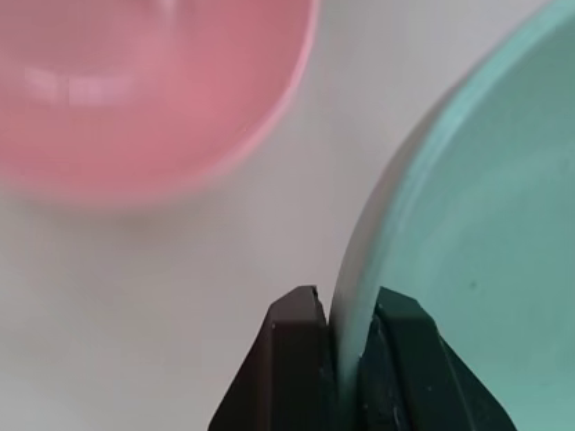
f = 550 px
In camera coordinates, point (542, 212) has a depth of 12 cm.
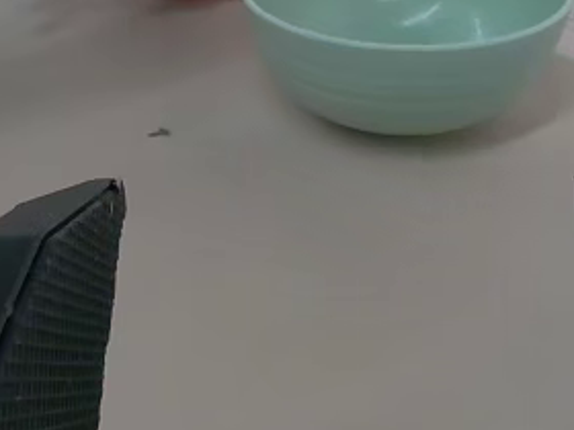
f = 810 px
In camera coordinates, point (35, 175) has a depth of 31 cm.
